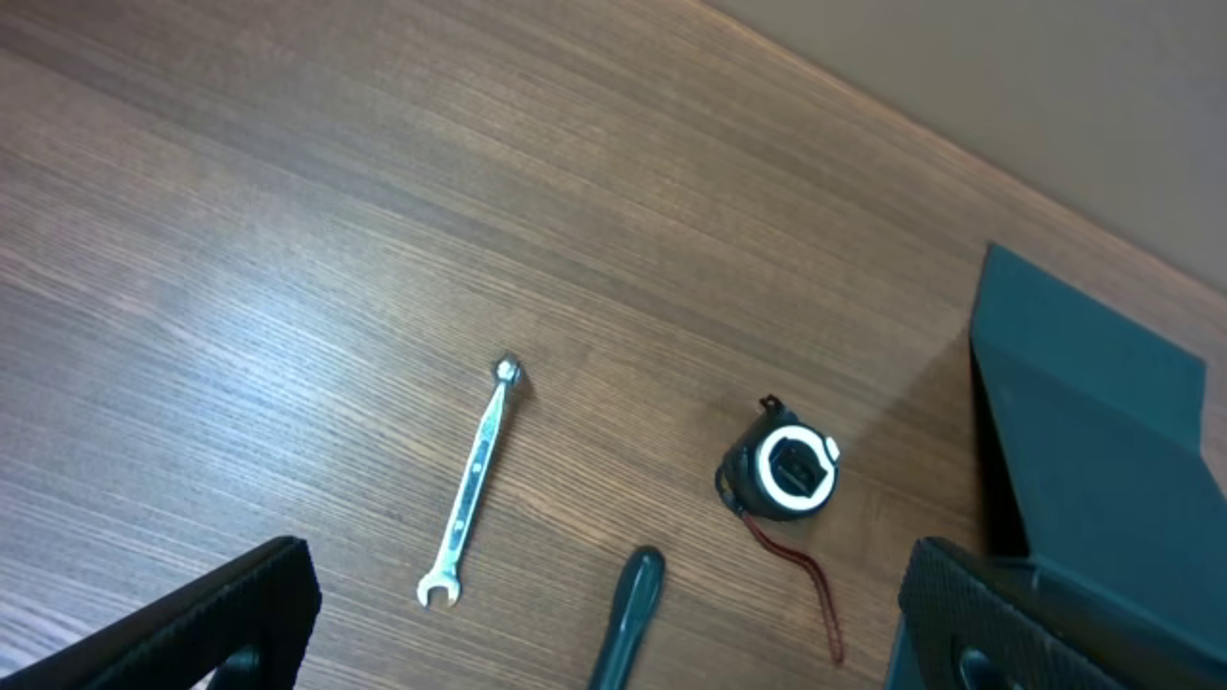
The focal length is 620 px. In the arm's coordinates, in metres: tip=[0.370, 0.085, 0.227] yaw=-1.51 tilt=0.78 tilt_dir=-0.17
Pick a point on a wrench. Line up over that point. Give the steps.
Wrench: pixel (441, 577)
Where the gripper would land: (504, 545)
Offset right in the image ≈ -0.029 m
Offset up in the image ≈ -0.016 m
Image right, in the arm's axes = (cos(yaw), sin(yaw)) = (cos(-1.51), sin(-1.51)) = (0.061, -0.998)
Image up, in the arm's axes = (-sin(yaw), cos(yaw)) = (0.998, 0.061)
Move = offset right * image right + offset up * image up = -0.029 * (0.061, -0.998) + (-0.016) * (0.998, 0.061) = (-0.018, 0.028) m
New position = tip + move = (0.370, 0.085) + (-0.018, 0.028) = (0.352, 0.113) m
Distance to move = sqrt((-0.018)^2 + 0.028^2) = 0.033 m
Lined up before the move (within 0.02 m)? 0.033 >= 0.02, so no
